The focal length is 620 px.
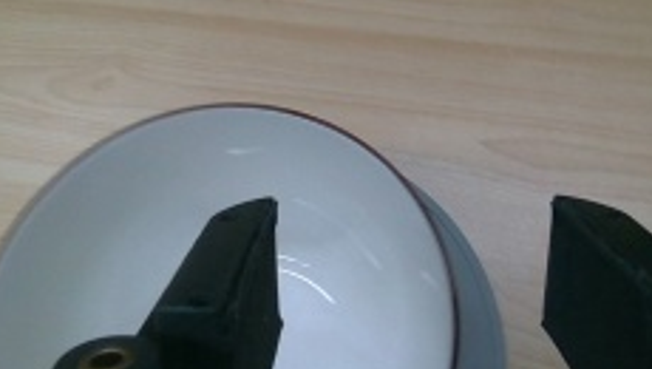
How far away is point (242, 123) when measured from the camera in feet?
0.56

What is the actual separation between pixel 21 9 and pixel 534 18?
0.744 ft

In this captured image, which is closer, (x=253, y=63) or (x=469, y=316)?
(x=469, y=316)

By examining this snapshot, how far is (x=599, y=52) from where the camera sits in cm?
25.2

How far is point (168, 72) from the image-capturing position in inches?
10.39

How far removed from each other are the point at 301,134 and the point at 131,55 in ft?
0.44

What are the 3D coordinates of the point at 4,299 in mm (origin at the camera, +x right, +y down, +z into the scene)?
(-78, 28, 154)

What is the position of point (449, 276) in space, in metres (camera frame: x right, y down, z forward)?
(0.029, 0.022, 0.144)

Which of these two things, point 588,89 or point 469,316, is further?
point 588,89

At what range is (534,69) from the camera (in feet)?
0.82

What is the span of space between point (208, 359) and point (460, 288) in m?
0.15

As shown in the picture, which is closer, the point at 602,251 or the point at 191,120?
the point at 602,251

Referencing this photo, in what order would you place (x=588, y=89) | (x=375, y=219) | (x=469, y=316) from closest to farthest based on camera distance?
(x=375, y=219) → (x=469, y=316) → (x=588, y=89)

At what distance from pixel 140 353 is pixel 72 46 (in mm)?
237

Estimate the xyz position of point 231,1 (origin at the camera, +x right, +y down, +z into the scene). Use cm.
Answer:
(-4.1, -8.1, 27.8)

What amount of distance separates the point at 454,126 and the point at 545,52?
0.05m

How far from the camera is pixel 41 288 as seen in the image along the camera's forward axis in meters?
0.16

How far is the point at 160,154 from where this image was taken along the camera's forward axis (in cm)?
17.1

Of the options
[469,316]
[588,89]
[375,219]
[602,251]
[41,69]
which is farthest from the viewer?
[41,69]

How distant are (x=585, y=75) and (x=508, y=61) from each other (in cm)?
3.2

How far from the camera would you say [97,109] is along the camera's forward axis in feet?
0.85

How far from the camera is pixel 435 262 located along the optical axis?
14.7 centimetres

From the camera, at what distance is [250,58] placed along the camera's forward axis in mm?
264
